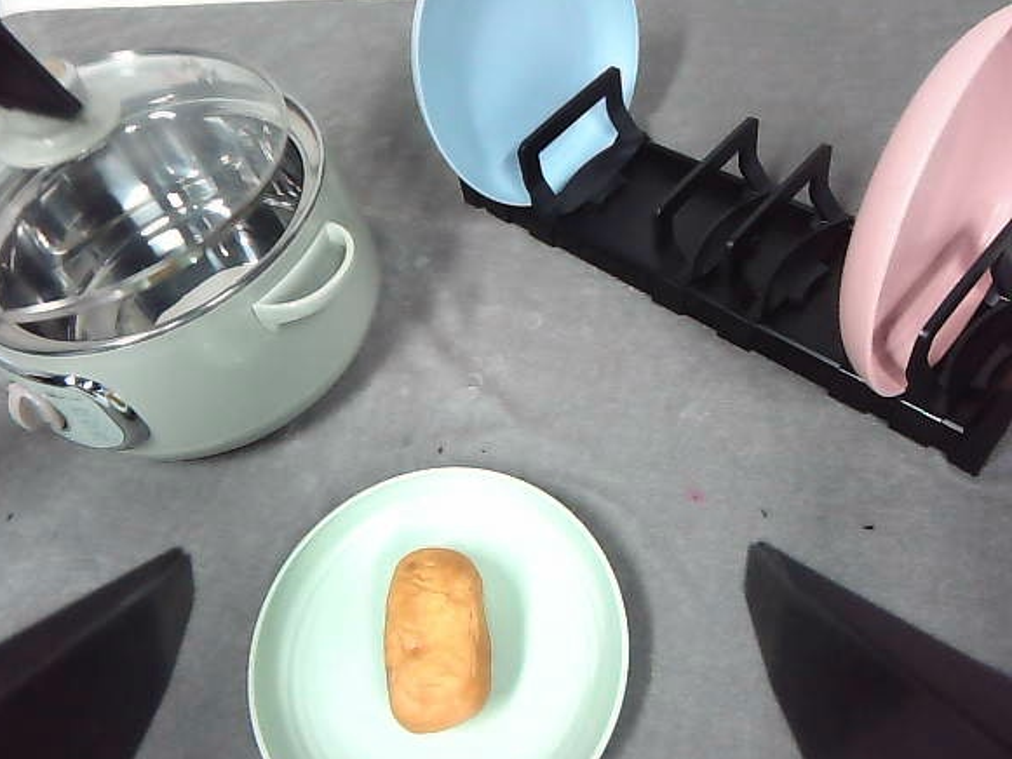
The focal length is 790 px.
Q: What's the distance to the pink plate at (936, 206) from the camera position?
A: It's 44.1 centimeters away.
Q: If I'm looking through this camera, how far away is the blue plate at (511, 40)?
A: Approximately 56.1 centimeters.
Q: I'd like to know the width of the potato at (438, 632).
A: Something like 5.1 centimeters.
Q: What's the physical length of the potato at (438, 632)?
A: around 8.7 centimeters
